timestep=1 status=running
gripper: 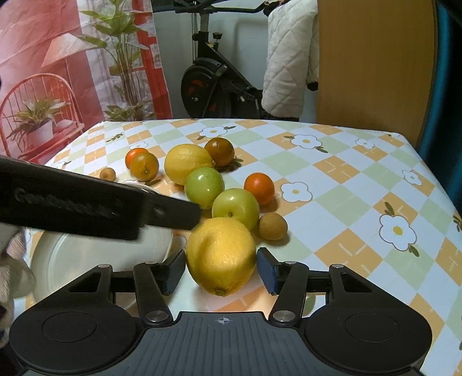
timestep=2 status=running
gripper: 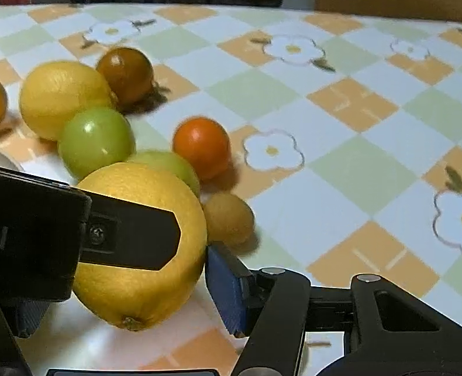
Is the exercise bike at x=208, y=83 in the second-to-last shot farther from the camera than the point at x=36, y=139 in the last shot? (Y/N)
Y
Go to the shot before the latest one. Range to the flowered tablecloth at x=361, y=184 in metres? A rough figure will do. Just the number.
0.25
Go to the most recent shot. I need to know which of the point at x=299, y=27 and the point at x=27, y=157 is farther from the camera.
point at x=299, y=27
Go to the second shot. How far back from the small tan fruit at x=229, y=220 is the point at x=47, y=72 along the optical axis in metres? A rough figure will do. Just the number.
0.04
